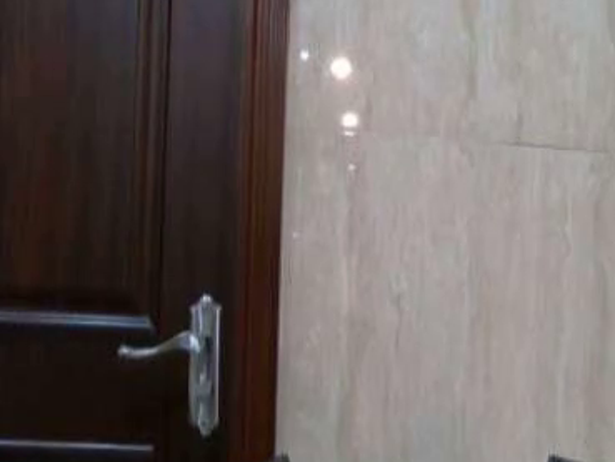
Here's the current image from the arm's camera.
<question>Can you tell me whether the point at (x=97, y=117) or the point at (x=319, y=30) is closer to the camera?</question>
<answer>point at (x=319, y=30)</answer>
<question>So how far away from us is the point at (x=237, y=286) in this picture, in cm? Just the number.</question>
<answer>70.5</answer>
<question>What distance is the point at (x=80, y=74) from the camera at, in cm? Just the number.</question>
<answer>86.1</answer>
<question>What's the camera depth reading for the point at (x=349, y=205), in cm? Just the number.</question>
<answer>71.3</answer>
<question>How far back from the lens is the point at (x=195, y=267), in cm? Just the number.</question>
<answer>82.6</answer>
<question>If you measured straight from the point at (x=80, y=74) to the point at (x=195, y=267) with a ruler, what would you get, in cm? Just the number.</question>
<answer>26.8</answer>
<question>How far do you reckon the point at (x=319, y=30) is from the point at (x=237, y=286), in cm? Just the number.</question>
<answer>27.2</answer>
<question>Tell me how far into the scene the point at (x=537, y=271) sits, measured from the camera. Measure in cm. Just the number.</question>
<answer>68.5</answer>
